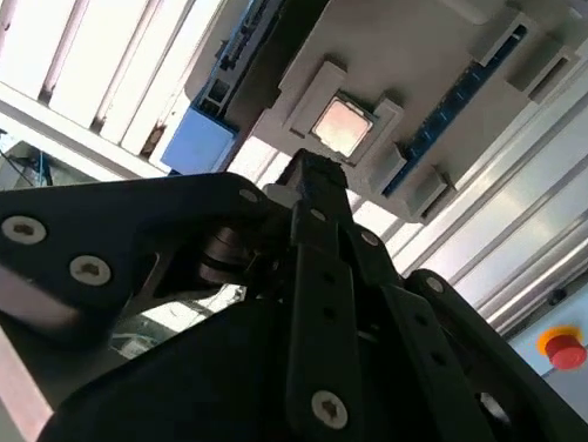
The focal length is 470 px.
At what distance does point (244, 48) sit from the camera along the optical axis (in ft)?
0.527

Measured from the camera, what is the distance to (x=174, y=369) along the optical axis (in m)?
0.067

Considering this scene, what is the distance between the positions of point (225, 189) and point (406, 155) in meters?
0.240

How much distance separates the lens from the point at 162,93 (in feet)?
1.077

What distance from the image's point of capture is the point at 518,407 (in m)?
0.096

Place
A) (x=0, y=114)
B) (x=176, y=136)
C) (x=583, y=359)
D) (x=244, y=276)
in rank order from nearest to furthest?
(x=244, y=276), (x=176, y=136), (x=0, y=114), (x=583, y=359)

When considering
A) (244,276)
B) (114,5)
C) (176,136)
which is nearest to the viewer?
(244,276)

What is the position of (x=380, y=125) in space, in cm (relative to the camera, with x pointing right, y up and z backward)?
(6.0, 6.6, -32.0)

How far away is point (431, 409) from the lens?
0.073 m

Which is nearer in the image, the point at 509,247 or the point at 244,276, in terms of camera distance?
the point at 244,276

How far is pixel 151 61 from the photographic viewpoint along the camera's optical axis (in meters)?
0.316

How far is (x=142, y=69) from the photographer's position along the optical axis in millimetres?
319

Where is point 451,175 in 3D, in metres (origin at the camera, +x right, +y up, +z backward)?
(0.118, 0.034, -0.352)

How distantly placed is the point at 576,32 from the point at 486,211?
141mm

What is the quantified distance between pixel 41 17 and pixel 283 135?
179mm

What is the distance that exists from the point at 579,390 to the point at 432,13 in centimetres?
37.7

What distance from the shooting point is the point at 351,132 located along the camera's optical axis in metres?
0.322

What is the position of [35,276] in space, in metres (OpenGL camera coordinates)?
(-0.038, -0.008, -0.068)

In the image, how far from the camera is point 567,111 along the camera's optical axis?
33.2 centimetres

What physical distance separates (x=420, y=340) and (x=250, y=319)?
0.105 feet

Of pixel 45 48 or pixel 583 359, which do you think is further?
pixel 583 359

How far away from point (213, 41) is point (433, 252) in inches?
9.67

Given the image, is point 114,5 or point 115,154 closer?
point 114,5
